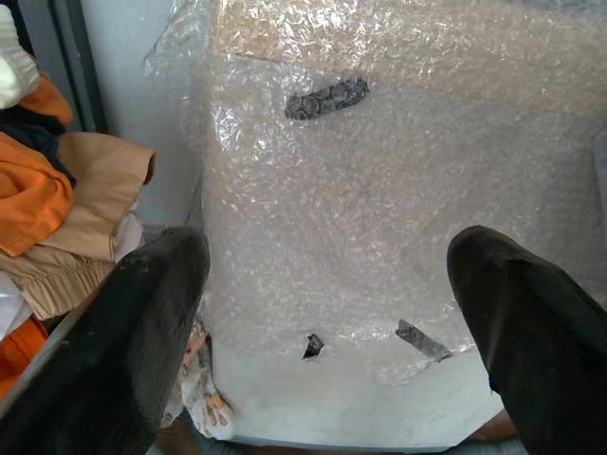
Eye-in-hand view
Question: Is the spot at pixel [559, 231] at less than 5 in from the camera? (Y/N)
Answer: N

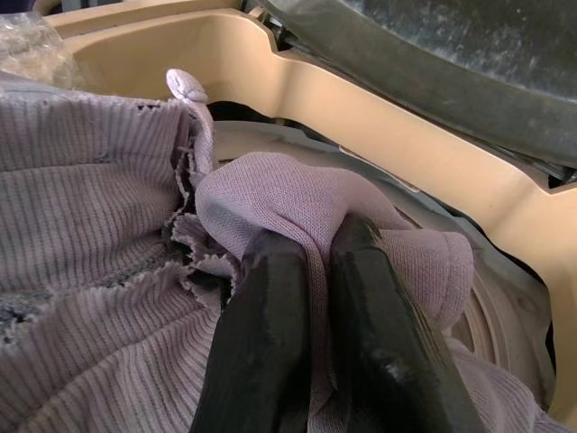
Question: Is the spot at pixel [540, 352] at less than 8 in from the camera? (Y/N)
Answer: N

